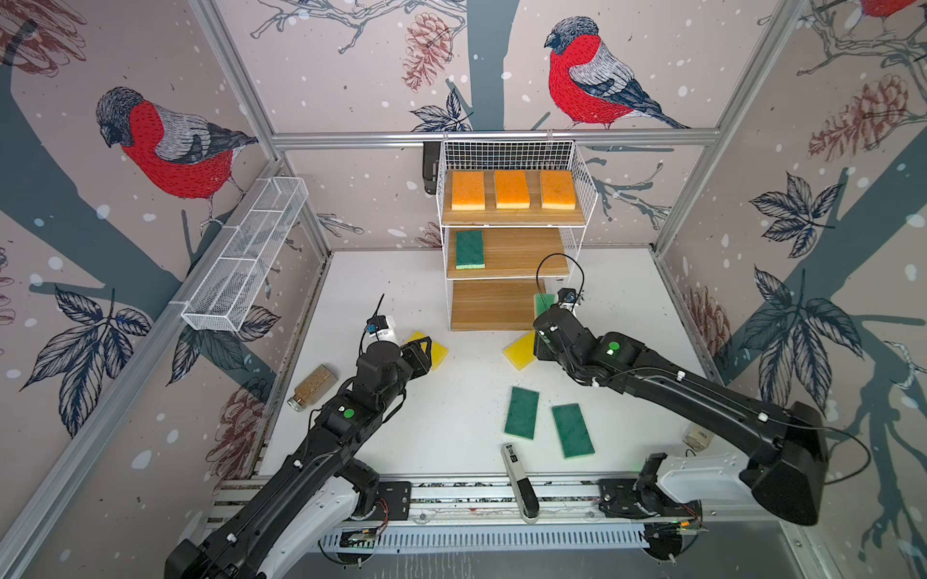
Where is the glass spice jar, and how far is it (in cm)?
(318, 382), 87.8 cm
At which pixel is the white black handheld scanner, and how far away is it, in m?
(528, 504), 0.693 m
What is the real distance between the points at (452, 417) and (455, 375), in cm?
11.3
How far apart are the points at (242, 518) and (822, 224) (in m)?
1.051
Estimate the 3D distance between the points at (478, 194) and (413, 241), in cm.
57.0
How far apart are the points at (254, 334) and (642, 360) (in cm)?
89.6
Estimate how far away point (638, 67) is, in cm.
84.5
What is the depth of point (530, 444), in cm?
81.6
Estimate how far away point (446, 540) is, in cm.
70.6
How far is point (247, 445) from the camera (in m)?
0.862
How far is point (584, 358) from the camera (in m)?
0.572
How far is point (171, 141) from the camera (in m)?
0.670
